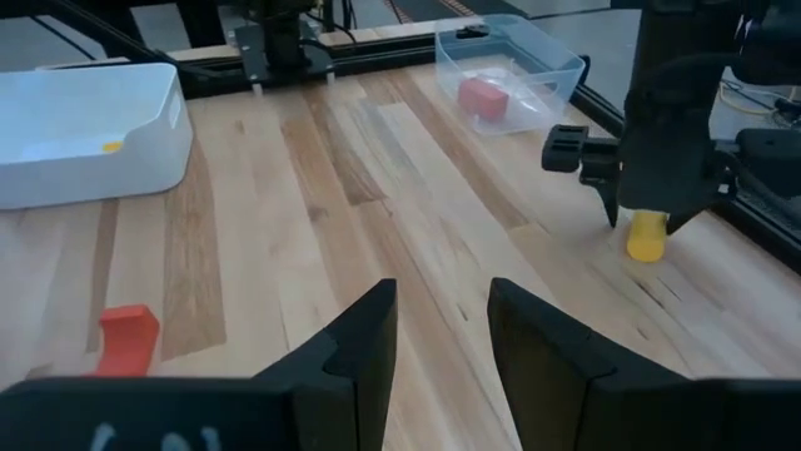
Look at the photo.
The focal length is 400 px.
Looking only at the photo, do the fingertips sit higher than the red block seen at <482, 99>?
No.
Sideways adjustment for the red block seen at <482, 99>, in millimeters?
Around 81 millimeters right.
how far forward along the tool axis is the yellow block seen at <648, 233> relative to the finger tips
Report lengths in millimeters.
248 millimeters more.
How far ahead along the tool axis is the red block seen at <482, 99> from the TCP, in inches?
16.6 inches forward.
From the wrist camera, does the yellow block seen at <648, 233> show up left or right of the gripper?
Right, as far as I can tell.
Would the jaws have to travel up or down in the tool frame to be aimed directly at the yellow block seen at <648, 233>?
Move the gripper down.
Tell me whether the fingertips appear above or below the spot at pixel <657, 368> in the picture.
The fingertips appear above the spot at pixel <657, 368> in the picture.
